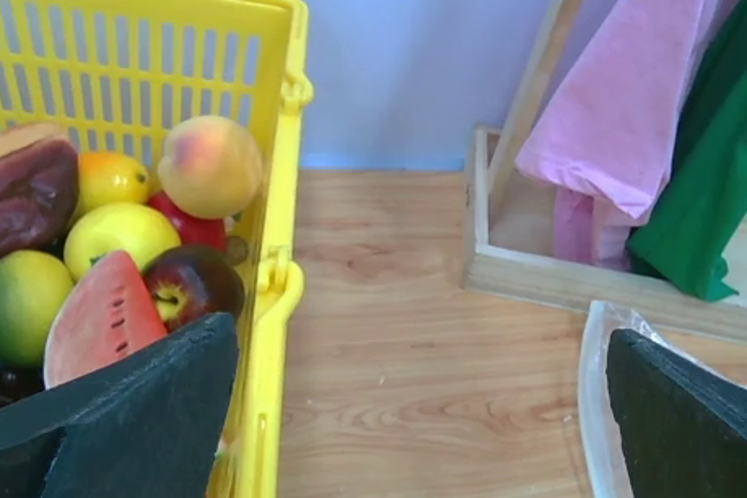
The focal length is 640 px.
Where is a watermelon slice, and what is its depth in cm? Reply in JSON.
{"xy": [106, 319], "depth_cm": 37.8}
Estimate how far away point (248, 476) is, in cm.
21.0
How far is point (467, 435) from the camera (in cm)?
52.2
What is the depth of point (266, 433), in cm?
22.2
